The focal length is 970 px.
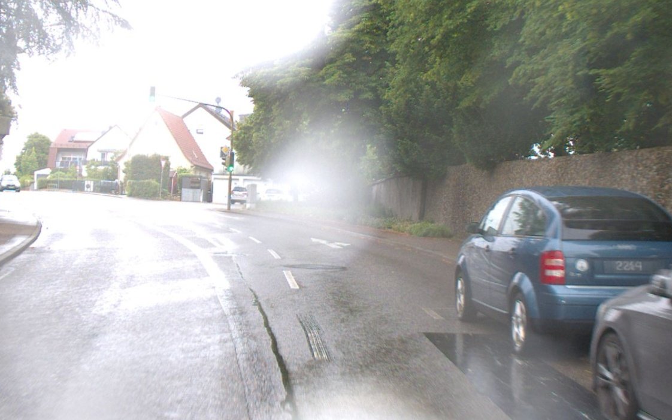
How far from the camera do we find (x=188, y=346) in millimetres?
9275

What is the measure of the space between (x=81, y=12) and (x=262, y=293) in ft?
59.1

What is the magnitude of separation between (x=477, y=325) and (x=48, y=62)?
20401 millimetres

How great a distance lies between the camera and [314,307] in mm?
12193

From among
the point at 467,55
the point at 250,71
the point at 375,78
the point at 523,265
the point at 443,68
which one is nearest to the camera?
the point at 523,265

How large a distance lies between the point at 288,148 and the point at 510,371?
159ft

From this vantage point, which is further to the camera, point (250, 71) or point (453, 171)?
point (250, 71)

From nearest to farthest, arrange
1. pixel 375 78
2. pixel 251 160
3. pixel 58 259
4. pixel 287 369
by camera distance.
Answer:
1. pixel 287 369
2. pixel 58 259
3. pixel 375 78
4. pixel 251 160

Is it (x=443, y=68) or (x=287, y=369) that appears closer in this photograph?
(x=287, y=369)

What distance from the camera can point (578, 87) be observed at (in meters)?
19.3

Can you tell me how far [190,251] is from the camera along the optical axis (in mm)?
21316

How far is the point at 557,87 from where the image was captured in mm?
19323

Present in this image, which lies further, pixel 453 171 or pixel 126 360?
pixel 453 171

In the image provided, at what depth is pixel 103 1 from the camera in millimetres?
28778

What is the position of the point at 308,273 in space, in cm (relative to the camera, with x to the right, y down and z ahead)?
(-48, 104, 1664)

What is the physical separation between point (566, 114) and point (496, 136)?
25.0 ft

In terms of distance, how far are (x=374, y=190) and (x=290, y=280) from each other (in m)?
39.1

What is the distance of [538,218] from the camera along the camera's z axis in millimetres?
8860

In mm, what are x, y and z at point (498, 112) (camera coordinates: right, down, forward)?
(4372, -2506, 26256)

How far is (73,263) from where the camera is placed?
18.0m

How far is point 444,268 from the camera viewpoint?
62.3 ft

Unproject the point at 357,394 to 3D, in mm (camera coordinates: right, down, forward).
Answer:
(157, 1281, 7117)

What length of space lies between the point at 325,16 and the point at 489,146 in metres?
12.1
